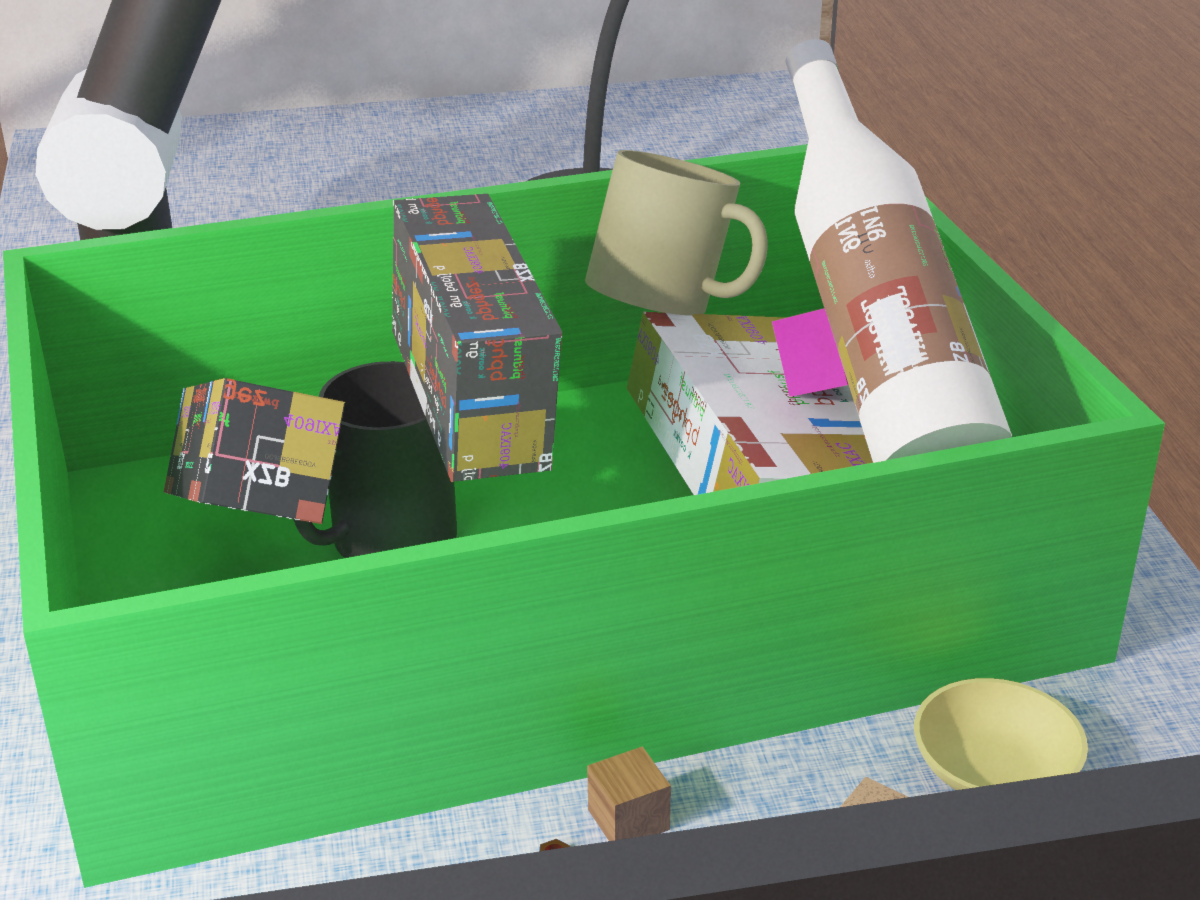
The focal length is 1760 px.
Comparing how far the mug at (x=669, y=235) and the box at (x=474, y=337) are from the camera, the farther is the mug.
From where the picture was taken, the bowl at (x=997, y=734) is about 996 mm away.
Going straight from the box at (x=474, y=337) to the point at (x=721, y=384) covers 184 mm.
